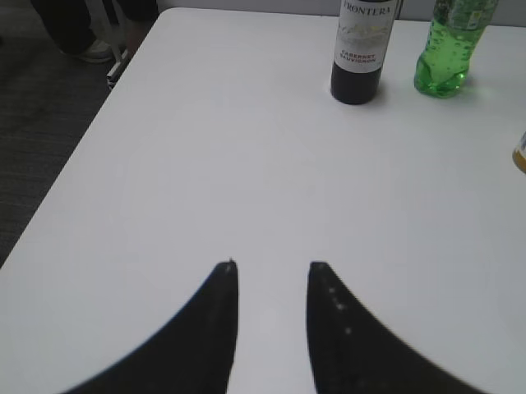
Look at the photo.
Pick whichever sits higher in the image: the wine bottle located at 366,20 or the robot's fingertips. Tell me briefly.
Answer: The wine bottle located at 366,20 is higher in the image.
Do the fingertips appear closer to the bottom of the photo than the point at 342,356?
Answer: No.
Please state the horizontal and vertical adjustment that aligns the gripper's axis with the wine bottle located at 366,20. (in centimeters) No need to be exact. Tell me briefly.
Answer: It's 11 centimeters to the right and 9 centimeters up.
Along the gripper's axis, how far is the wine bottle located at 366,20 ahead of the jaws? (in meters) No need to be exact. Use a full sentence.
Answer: The fingertips would come level with the wine bottle located at 366,20 after a forward move of 0.38 meters.
